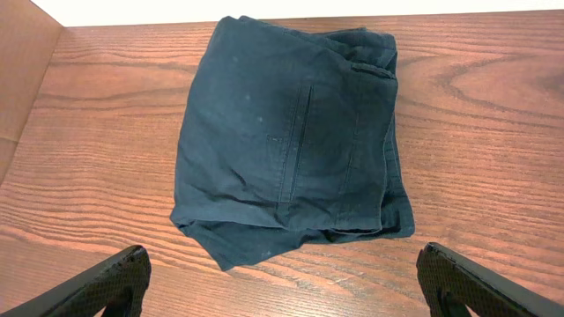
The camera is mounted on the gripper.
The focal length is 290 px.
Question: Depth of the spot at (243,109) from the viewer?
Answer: 12.9 inches.

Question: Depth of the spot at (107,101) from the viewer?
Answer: 16.9 inches.

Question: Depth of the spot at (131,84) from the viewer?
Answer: 16.9 inches.

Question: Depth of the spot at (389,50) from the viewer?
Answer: 12.9 inches.

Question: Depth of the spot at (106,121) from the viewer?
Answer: 16.5 inches.

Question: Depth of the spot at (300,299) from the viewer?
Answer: 11.9 inches.

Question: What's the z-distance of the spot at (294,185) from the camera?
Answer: 12.3 inches.

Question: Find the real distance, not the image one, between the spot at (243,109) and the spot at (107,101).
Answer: 9.6 inches.

